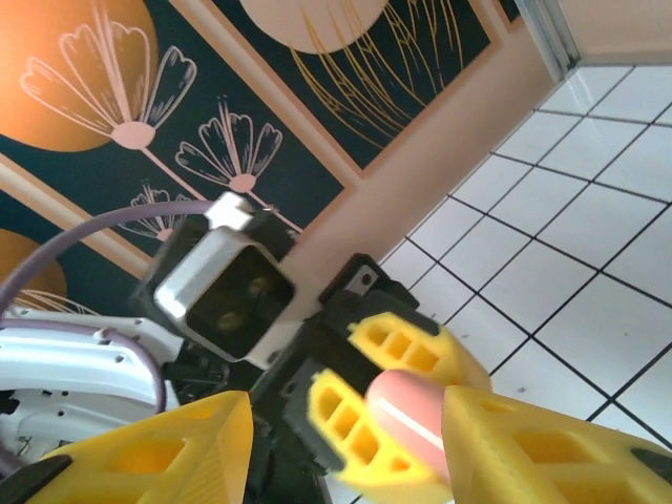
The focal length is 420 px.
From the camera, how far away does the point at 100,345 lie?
308mm

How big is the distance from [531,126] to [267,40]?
0.437 metres

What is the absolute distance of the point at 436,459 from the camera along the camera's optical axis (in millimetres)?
125

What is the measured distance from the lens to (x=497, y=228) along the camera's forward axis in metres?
0.582

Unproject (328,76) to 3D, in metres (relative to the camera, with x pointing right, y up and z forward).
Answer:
(-0.012, 0.283, 0.649)

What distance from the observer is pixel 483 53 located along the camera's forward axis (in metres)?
0.706

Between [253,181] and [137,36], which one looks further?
[253,181]

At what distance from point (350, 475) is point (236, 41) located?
2.003 ft

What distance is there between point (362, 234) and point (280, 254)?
1.953 ft

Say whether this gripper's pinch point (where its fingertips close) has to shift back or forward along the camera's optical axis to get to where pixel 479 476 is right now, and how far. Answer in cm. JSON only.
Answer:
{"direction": "back", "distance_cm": 2.4}

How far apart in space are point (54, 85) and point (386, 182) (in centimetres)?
51.5

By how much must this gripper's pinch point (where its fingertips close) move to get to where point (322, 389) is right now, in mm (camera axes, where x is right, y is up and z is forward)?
(-7, -19, 75)

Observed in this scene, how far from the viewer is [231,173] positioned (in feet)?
2.173

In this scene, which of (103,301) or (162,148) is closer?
(162,148)

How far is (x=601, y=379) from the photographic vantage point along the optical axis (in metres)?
0.375

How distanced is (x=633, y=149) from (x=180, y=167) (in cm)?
62.1

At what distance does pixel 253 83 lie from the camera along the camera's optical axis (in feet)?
2.037

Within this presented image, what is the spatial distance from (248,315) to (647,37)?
2.437 ft

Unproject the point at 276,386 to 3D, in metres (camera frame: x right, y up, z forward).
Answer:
(-0.027, -0.060, 0.191)

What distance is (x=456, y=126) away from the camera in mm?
741

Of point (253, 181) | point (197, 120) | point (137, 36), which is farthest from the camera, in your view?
point (253, 181)

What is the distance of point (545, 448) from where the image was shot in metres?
0.070

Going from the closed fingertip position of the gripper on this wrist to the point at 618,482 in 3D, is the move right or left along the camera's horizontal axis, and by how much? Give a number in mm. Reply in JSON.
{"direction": "right", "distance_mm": 37}

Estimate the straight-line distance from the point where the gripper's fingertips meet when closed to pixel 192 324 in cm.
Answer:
8.0

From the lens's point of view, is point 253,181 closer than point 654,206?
No

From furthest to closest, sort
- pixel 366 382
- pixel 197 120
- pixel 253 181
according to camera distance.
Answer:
pixel 253 181 > pixel 197 120 > pixel 366 382

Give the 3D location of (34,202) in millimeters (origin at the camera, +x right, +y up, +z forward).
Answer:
(-436, 79, 594)
